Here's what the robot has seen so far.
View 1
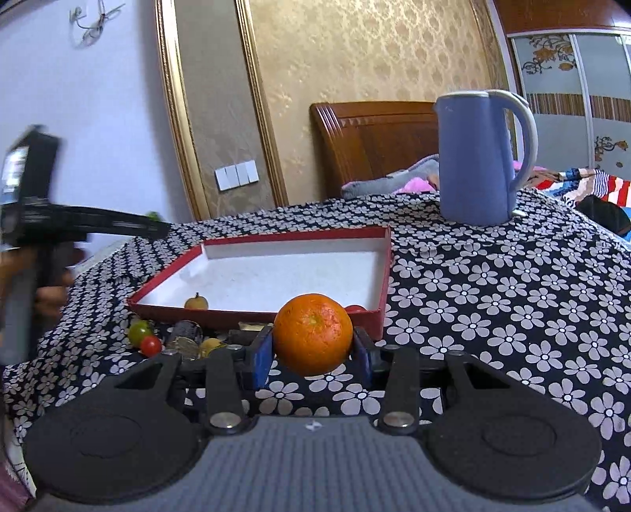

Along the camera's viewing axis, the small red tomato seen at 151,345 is 26.7 cm out.
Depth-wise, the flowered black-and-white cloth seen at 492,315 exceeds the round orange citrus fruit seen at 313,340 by 11.9 cm.
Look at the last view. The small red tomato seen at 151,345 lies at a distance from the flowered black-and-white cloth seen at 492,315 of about 34.2 cm.
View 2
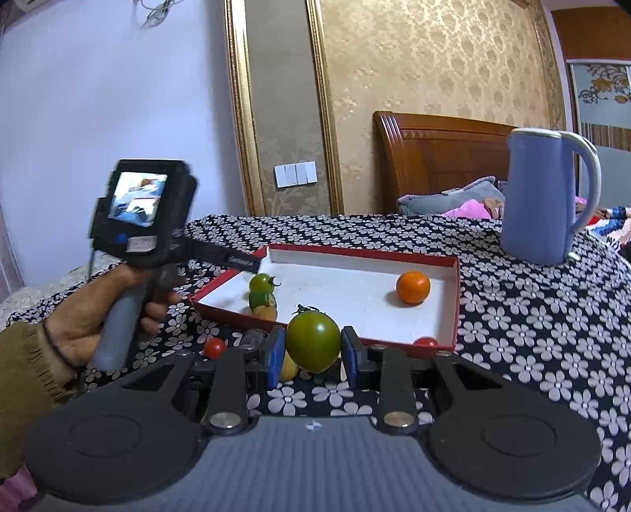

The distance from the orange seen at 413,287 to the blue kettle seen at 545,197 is 29.8 cm.
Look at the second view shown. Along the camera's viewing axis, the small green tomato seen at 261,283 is 37.2 cm out.
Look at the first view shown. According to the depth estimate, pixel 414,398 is 6.3 cm from the camera.
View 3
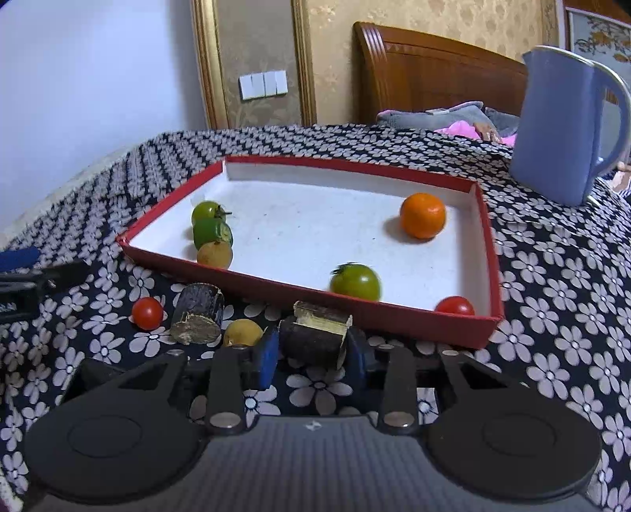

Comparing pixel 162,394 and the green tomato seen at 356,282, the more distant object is the green tomato seen at 356,282.
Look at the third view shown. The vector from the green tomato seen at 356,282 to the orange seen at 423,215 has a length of 10.2 cm.
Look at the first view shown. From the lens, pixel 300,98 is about 124.1 cm away.
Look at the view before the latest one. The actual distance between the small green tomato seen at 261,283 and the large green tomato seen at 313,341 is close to 25.5 cm.
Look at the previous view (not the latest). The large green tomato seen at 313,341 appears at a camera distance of 12.6 cm.
